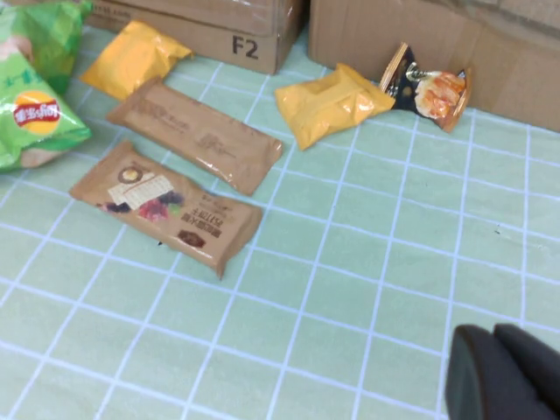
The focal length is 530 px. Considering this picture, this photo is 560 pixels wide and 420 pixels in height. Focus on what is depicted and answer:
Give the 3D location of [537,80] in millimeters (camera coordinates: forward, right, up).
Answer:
(442, 214, 116)

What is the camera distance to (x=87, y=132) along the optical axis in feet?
1.256

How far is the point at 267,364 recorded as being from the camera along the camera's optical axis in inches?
13.39

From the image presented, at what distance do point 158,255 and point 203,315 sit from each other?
58mm

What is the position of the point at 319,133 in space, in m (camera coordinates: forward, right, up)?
(0.446, 0.035, 0.074)

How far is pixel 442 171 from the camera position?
442 millimetres

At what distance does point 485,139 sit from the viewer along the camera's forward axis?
466mm

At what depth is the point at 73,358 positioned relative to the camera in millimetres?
336

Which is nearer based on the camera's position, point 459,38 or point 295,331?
point 295,331

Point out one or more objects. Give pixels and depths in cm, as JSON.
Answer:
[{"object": "bars", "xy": [166, 214], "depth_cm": 38.2}]

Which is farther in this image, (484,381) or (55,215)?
(55,215)

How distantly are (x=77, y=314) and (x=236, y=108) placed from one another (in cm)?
22.4

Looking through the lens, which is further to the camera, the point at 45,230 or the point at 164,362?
the point at 45,230

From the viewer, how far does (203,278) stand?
0.373m

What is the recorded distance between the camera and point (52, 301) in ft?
1.175

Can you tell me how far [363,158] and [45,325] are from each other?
0.891ft

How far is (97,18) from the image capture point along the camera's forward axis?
514mm

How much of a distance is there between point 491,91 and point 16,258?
405 millimetres
